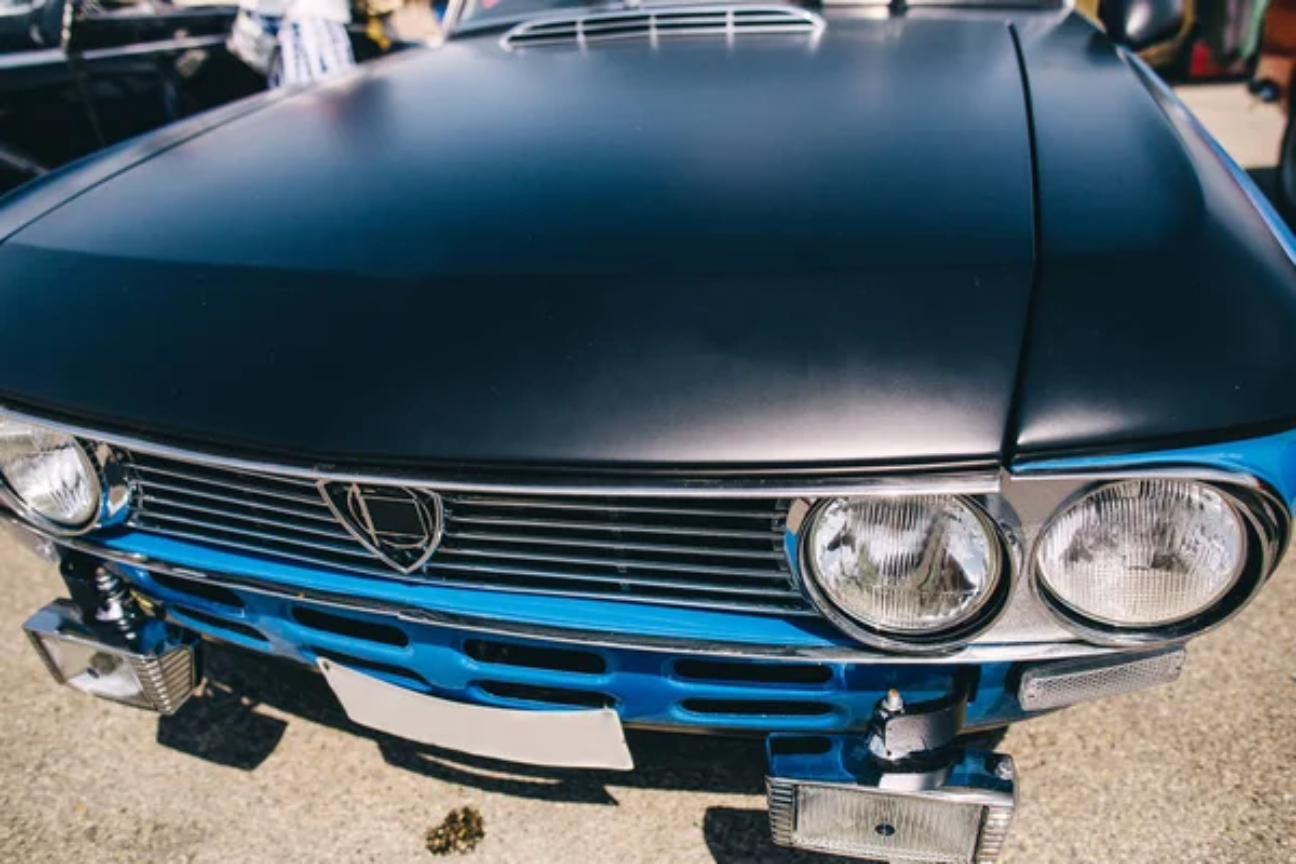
Question: Please give distance of the white license plate holder located at (482, 724) from the headlight chrome ring located at (1148, 560). Spell it out.
Answer: twenty-four inches

Question: How far into the scene is the headlight lens located at (1143, 551), counting from the camera? Spell it out.
Answer: forty-three inches

Question: Is the headlight chrome ring located at (1148, 560) more in the foreground than the rectangular fog light located at (115, 659)? Return a boolean.
Answer: true

Question: Less than 34 inches from the camera: is that where the white license plate holder located at (482, 724) is? Return a boolean.
Answer: false

Question: camera to the chrome emblem badge located at (389, 521) distance pls
Spell it out.
Answer: forty-seven inches

